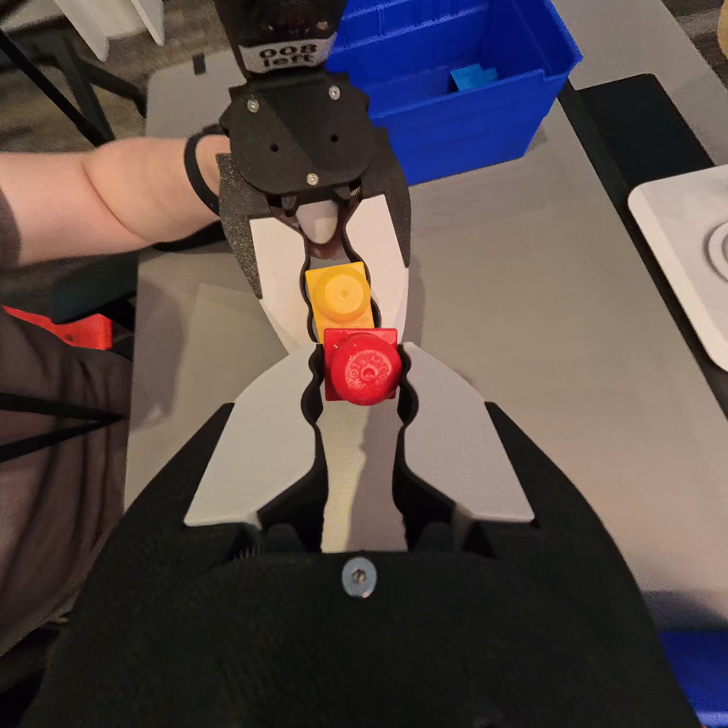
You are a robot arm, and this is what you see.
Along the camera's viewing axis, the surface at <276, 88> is 14.9 centimetres out.
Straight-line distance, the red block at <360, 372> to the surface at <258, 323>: 27.7 centimetres.
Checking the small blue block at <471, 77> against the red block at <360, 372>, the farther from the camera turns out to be the small blue block.
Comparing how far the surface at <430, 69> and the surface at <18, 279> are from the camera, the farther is the surface at <18, 279>.
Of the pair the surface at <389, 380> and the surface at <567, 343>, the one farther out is the surface at <567, 343>.
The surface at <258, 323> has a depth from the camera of 35.6 centimetres.
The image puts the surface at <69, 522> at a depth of 30.7 centimetres.
